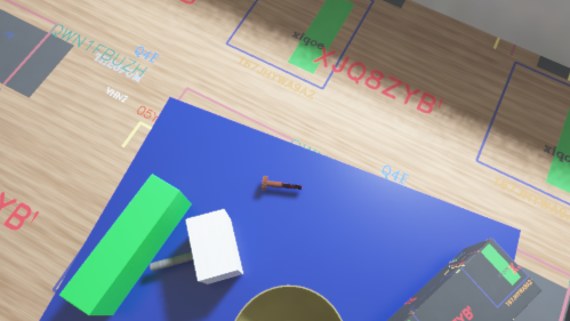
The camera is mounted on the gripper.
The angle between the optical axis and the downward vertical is 21°.
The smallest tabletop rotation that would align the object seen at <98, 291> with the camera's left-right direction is 59°.
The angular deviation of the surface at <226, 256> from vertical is 89°.
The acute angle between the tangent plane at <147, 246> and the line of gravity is 0°.
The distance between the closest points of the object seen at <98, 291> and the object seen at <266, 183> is 9 cm.
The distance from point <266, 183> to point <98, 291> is 22 cm.
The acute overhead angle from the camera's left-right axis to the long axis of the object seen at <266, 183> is 7°.
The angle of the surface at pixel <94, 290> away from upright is 90°.
